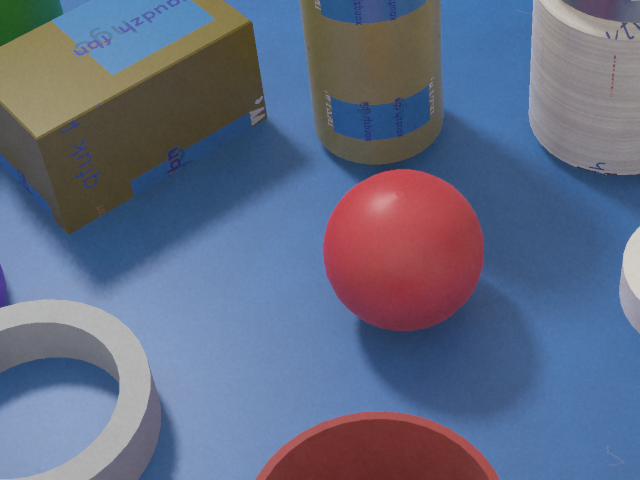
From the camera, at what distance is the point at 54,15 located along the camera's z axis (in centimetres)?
68.0

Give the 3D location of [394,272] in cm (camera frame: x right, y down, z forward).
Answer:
(2.9, 1.3, 51.2)

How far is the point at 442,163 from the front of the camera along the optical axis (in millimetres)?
624

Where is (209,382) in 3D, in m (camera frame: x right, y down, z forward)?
(-0.046, 0.059, 0.548)

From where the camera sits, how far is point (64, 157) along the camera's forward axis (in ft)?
1.913

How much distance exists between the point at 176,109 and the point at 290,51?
10.2 centimetres

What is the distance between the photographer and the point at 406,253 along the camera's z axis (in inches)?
20.08

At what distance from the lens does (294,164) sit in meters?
0.632

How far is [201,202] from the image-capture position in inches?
24.41

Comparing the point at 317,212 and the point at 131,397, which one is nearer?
the point at 131,397

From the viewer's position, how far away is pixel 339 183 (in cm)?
62.1

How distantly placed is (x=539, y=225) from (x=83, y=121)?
20.9 centimetres

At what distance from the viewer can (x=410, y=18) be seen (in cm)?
56.1

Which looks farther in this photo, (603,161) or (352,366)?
(603,161)

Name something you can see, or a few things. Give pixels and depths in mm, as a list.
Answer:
- ball (403, 250): 510 mm

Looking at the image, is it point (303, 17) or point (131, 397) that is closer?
point (131, 397)

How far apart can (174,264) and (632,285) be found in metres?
0.202

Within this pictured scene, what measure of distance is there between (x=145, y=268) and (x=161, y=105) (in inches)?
2.97
